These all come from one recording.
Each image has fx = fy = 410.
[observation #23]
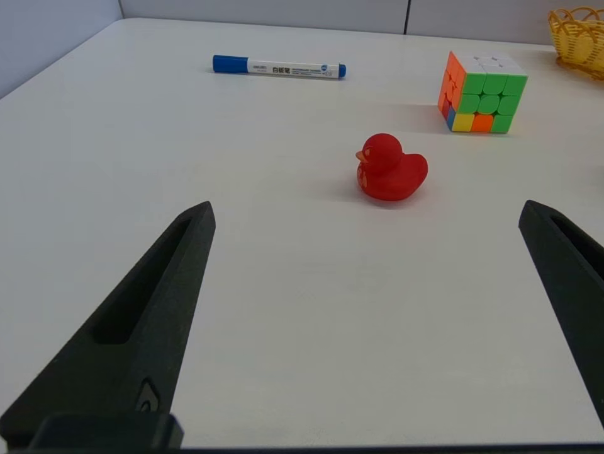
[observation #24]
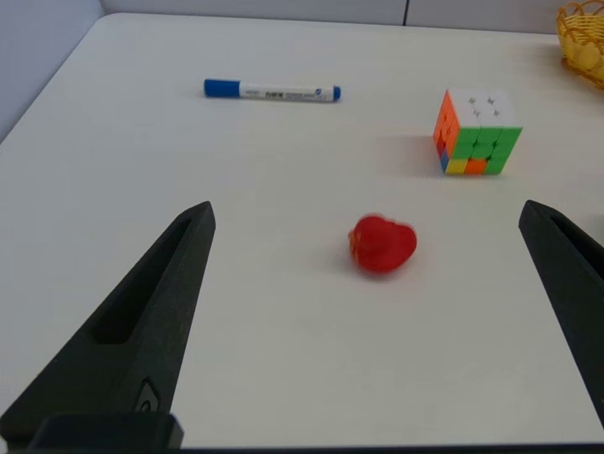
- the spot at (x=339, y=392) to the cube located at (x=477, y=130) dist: 0.233 m
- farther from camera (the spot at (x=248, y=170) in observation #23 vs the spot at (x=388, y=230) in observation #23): the spot at (x=248, y=170) in observation #23
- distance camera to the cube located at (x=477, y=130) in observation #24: 0.326 m
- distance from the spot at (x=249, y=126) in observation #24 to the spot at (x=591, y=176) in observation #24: 0.337 m
